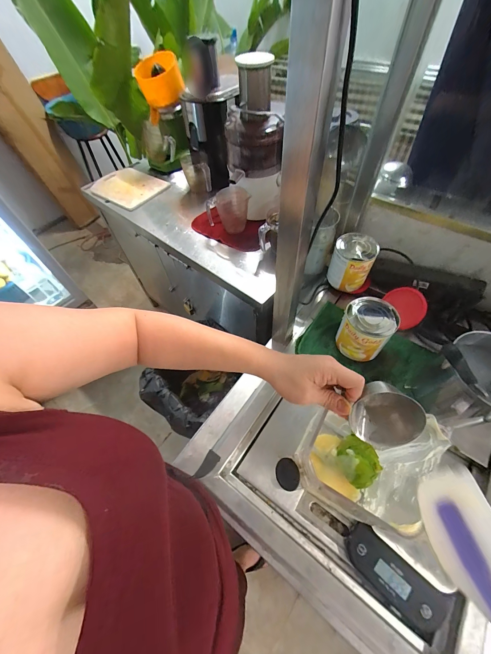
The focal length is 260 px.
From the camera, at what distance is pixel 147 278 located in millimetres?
1518

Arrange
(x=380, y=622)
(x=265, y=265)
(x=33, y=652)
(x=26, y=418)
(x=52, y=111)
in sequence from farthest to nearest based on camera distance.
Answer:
(x=52, y=111), (x=265, y=265), (x=380, y=622), (x=26, y=418), (x=33, y=652)

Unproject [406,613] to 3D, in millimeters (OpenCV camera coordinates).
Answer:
(237, 421, 378)

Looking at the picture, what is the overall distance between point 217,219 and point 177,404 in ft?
2.202

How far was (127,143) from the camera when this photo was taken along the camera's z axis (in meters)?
1.607

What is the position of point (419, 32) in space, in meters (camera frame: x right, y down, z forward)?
(0.244, -0.414, 0.361)

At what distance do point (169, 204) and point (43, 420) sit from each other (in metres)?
0.990

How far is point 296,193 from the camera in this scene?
338 mm

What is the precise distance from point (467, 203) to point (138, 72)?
50.14 inches

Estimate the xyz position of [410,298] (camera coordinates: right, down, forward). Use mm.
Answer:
(385, -66, 602)

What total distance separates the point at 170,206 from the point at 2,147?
198.8 centimetres

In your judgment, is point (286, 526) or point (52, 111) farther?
point (52, 111)

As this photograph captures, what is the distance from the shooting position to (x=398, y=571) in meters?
0.401

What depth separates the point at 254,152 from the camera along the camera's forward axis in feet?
2.355

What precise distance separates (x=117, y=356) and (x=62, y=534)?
0.164 m

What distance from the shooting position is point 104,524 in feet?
0.572

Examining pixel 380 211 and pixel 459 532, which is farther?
pixel 380 211

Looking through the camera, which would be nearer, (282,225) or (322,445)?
(282,225)

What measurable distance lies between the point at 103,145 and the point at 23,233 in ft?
5.556

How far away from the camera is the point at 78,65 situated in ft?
4.769

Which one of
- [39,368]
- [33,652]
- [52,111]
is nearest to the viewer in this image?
[33,652]

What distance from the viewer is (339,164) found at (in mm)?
302

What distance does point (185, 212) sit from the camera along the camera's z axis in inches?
37.85
